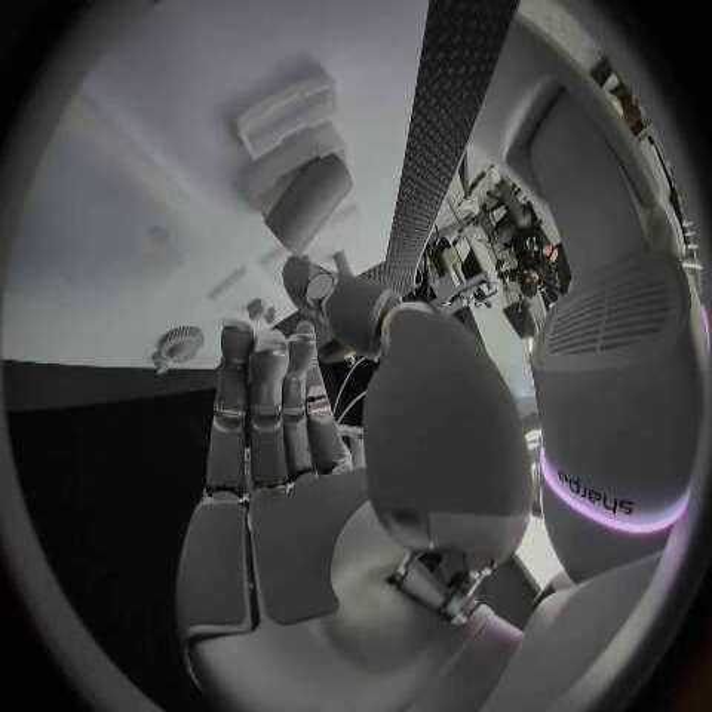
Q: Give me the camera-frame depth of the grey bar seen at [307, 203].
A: 11.4 cm
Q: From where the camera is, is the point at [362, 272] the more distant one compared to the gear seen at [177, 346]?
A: yep
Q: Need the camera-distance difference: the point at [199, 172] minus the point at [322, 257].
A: -16.0 cm
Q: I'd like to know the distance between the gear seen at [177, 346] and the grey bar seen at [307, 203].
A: 22.2 cm
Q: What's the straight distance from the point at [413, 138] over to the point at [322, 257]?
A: 15.2 cm
